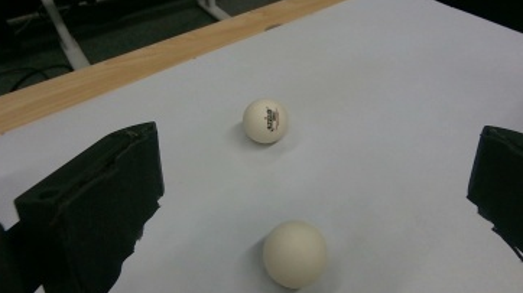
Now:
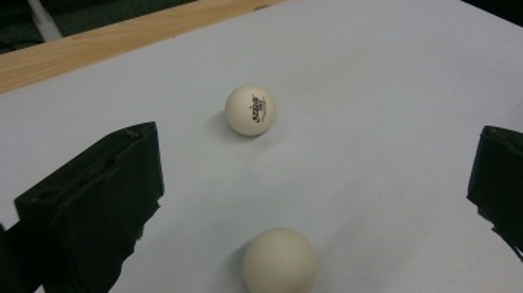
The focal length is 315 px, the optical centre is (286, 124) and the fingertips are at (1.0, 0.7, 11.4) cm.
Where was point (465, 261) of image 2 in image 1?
[471, 261]
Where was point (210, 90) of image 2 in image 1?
[228, 104]
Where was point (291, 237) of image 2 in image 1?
[304, 228]
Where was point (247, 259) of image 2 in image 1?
[266, 248]
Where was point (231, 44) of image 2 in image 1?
[247, 62]
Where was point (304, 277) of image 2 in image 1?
[318, 264]
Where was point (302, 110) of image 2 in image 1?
[313, 119]
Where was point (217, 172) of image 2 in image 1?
[236, 176]
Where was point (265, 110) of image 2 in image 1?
[278, 120]
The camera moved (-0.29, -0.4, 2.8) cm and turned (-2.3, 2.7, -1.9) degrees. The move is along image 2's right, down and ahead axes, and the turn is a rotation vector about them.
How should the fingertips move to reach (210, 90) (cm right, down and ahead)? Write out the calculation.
In image 1: (228, 104)
Lens distortion: small
Corrected for the turn = (228, 104) rotated by (2.3, -2.7, 1.9) degrees = (213, 89)
Disparity in x = 213 - 210 = 3 px, too small to triangulate
Estimated depth ~ 29.3 cm
Right of the camera = (x - centre x) * depth / focal length = (210 - 286) * 29.3 / 315 = -7.1 cm
Down from the camera = (y - centre y) * depth / focal length = (90 - 124) * 29.3 / 315 = -3.2 cm
From the fingertips = (right, down, depth) - fingertips = (-7.1, -3.2, 29.3) - (1.0, 0.7, 11.4) = (-8.1, -3.9, 17.9) cm
Between the fingers? no
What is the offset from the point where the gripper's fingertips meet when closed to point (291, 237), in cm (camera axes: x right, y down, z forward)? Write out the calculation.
In image 1: (304, 228)
Lens distortion: small
Corrected for the turn = (304, 228) rotated by (2.3, -2.7, 1.9) degrees = (286, 214)
Disparity in y = 214 - 237 = -23 px
Pixels from centre = 214 - 124 = 90 px
Depth = (focal length * move down - pixels from centre * move ahead) / disparity = (315 * (-0.4) - 90 * 2.8) / (-23) = (-126 - 252) / (-23) = -378 / (-23) = 16.4 cm
Right of the camera = (x - centre x) * depth / focal length = (291 - 286) * 16.4 / 315 = 0.3 cm
Down from the camera = (y - centre y) * depth / focal length = (237 - 124) * 16.4 / 315 = 5.9 cm
From the fingertips = (right, down, depth) - fingertips = (0.3, 5.9, 16.4) - (1.0, 0.7, 11.4) = (-0.7, 5.2, 5.0) cm
Between the fingers? no
